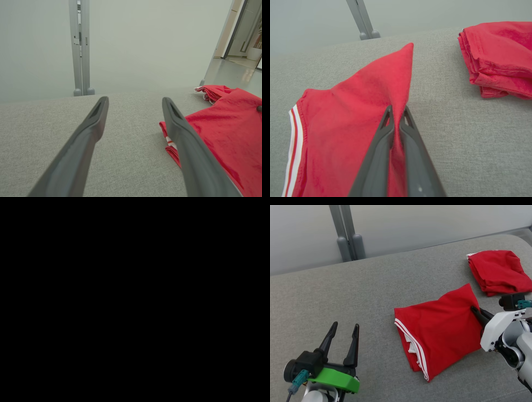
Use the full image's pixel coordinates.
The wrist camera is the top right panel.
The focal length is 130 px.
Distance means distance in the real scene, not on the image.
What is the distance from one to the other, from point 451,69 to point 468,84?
4.3 centimetres

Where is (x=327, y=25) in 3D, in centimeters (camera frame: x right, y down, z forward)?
(-38.0, -38.1, 66.7)

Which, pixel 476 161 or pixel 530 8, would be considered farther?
pixel 530 8

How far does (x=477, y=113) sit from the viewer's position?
0.195 meters

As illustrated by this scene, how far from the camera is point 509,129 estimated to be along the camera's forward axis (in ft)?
0.583

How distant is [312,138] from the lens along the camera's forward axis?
0.172 metres

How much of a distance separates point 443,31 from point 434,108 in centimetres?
24.0

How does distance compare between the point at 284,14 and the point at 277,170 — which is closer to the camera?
the point at 277,170

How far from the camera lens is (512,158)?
0.160m

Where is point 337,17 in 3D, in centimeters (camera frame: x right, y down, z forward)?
(-31.2, -39.8, 63.6)

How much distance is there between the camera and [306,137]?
0.617ft

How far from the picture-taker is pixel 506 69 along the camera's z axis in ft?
0.569

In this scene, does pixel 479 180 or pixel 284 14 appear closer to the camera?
pixel 479 180

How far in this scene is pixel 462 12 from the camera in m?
0.598

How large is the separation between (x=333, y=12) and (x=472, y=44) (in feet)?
2.232

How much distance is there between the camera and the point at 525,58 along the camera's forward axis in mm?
184

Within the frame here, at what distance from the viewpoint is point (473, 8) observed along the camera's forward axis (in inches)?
22.82

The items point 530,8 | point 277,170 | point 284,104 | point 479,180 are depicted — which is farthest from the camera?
point 530,8

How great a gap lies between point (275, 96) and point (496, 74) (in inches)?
17.10

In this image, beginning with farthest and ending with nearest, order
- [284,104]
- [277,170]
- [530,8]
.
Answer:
1. [530,8]
2. [284,104]
3. [277,170]

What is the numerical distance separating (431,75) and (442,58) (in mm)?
52

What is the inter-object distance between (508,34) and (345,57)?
0.337m

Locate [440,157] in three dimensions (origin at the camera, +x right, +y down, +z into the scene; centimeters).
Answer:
(4.9, 7.3, 17.1)
